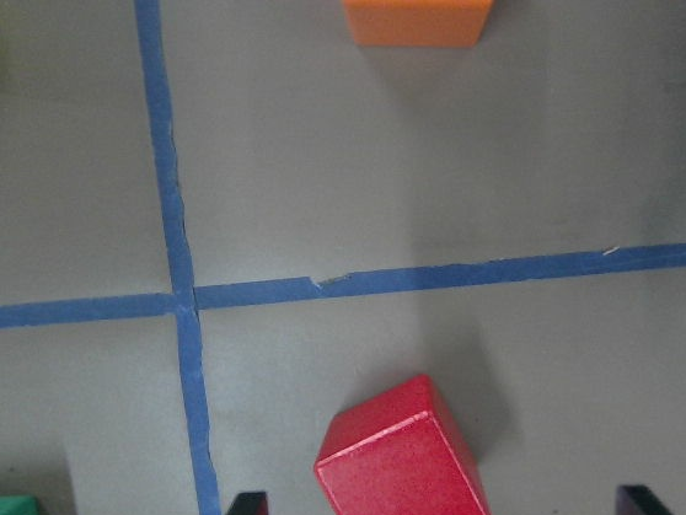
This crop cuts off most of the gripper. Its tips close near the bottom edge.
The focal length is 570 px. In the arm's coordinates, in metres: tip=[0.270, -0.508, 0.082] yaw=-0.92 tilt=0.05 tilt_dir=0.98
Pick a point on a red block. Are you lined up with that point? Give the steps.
Red block: pixel (395, 467)
Going straight down, the gripper lands at: (431, 450)
Gap right in the image ≈ -0.013 m
Gap up in the image ≈ -0.007 m
Image right, in the arm's axes = (cos(yaw), sin(yaw)) = (cos(-0.92), sin(-0.92)) = (0.606, -0.796)
Image up, in the arm's axes = (-sin(yaw), cos(yaw)) = (0.796, 0.606)
Move = gap right × image right + gap up × image up = -0.013 × (0.606, -0.796) + (-0.007) × (0.796, 0.606) = (-0.013, 0.006) m
Goal = tip + move = (0.270, -0.508) + (-0.013, 0.006) = (0.257, -0.502) m
Distance to move = √((-0.013)² + 0.006²) = 0.014 m
Lined up (within 0.02 m)? 0.014 < 0.02, so yes
